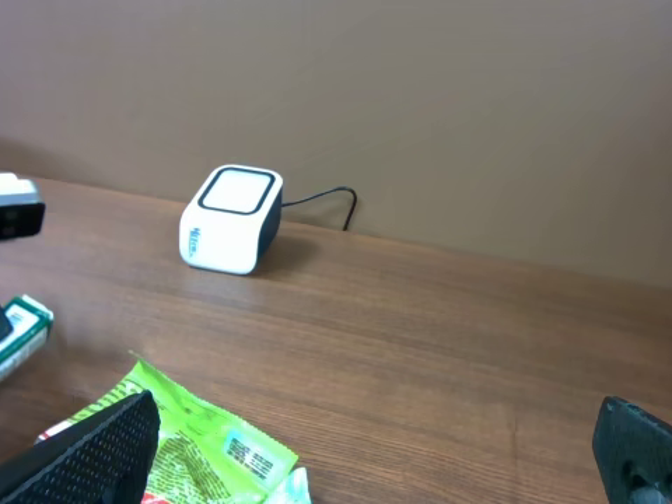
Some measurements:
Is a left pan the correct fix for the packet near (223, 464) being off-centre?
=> yes
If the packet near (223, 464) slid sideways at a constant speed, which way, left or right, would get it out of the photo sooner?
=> left
